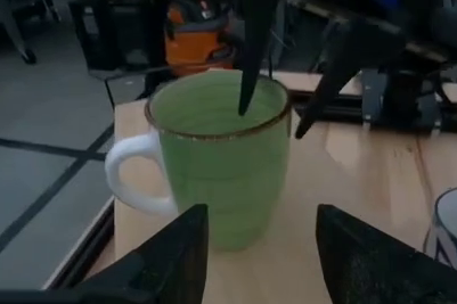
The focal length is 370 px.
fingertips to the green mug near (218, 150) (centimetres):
9.0
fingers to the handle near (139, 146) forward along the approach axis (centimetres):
11.2
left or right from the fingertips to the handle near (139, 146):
left
